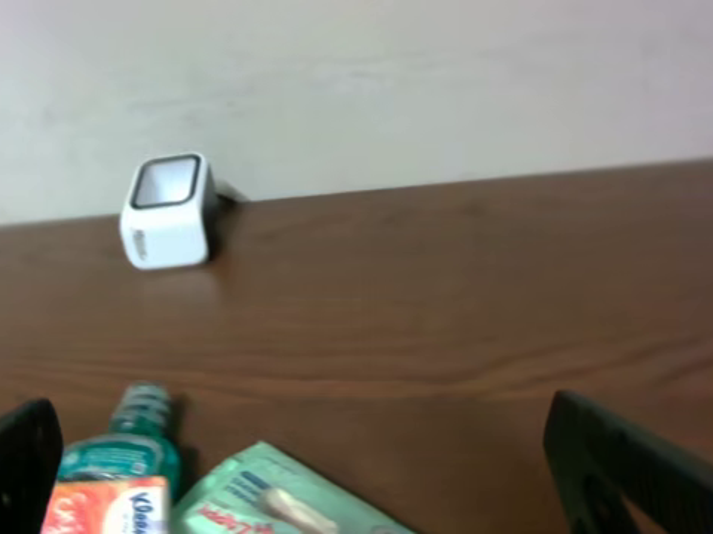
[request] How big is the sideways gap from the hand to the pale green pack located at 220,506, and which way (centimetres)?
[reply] left: 3.5 cm
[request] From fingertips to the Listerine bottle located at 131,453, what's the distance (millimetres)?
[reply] around 202 mm
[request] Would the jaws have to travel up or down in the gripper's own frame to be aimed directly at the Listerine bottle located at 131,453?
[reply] down
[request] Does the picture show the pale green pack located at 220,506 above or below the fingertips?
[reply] below
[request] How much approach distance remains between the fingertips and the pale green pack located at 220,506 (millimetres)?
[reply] around 87 mm
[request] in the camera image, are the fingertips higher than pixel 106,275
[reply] no
